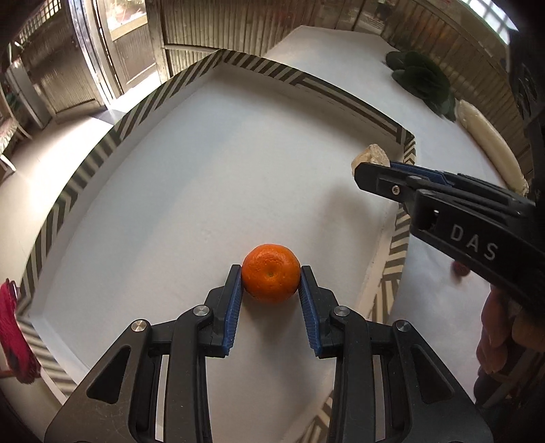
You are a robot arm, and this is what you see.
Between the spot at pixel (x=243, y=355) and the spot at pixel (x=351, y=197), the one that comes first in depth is the spot at pixel (x=243, y=355).
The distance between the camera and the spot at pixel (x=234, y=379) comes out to 10.4 centimeters.
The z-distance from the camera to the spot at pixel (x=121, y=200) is 13.1 centimeters.
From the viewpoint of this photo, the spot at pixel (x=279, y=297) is 10.5 centimeters away.
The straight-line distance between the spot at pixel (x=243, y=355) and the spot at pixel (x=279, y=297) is 4.9 centimeters.
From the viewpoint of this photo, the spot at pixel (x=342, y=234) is 14.7 centimeters away.
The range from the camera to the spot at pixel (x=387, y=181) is 10.0 centimeters.
